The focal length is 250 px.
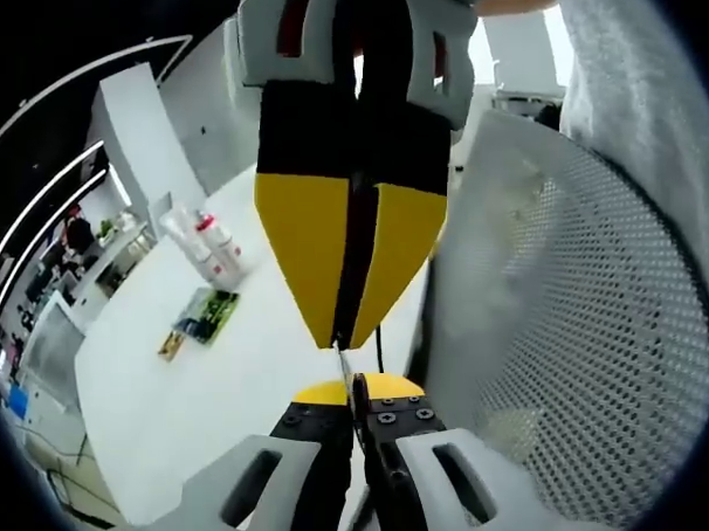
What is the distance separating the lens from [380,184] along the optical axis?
0.06 meters

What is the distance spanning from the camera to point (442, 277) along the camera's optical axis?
0.29 meters

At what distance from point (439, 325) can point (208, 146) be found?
364.2cm

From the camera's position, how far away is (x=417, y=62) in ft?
0.17

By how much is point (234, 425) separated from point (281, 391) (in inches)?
3.11

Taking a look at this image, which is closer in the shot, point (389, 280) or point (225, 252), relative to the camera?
point (389, 280)

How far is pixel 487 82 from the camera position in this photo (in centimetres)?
149.2

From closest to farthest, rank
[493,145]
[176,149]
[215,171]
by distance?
1. [493,145]
2. [176,149]
3. [215,171]

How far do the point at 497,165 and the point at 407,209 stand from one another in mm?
197

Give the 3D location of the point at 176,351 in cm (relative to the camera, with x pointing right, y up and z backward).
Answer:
(-32.1, -15.6, -34.2)

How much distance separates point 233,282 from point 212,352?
0.476 ft

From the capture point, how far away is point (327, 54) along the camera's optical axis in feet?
0.14

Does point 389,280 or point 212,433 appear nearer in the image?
point 389,280

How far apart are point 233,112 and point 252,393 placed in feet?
10.50

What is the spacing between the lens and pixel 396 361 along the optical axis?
247 mm

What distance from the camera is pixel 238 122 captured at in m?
2.42

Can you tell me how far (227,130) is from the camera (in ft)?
8.24

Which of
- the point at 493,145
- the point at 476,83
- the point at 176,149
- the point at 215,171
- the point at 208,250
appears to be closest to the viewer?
the point at 493,145

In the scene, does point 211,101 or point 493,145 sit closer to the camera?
point 493,145

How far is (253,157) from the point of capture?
2723 mm

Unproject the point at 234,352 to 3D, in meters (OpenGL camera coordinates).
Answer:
(-0.173, -0.127, -0.314)

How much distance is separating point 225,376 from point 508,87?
8.250 ft

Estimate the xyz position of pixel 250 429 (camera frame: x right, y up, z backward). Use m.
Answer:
(-0.119, -0.188, -0.220)
